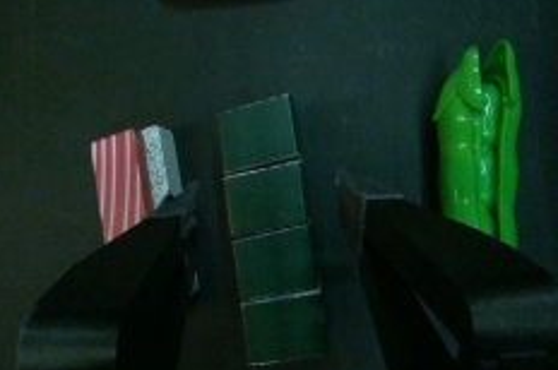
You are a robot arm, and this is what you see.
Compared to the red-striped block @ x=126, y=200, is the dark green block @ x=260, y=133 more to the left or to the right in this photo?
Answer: right
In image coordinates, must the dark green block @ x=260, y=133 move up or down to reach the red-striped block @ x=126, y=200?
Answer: down
